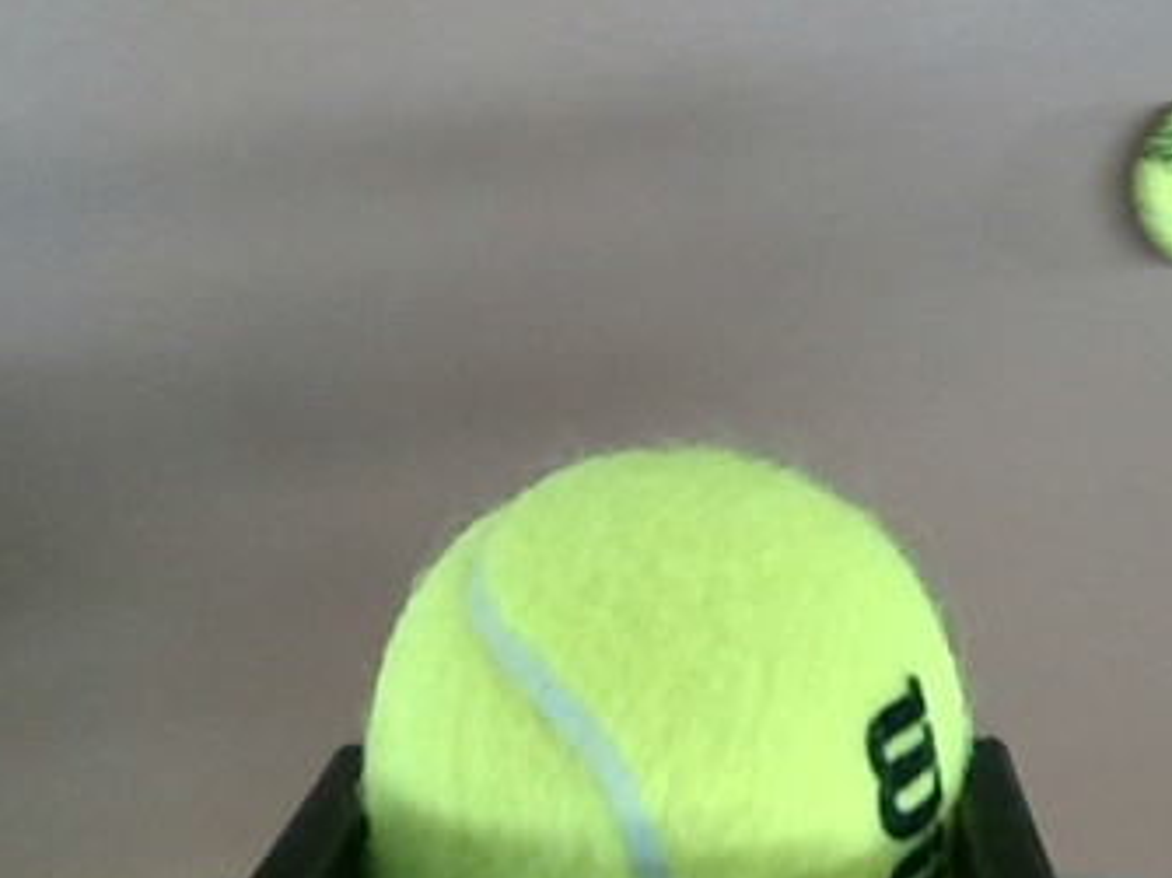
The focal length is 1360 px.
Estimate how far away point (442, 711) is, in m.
0.124
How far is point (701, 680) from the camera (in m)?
0.120
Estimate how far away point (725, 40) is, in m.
0.532
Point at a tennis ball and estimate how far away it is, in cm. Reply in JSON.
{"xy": [669, 743], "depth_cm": 11.7}
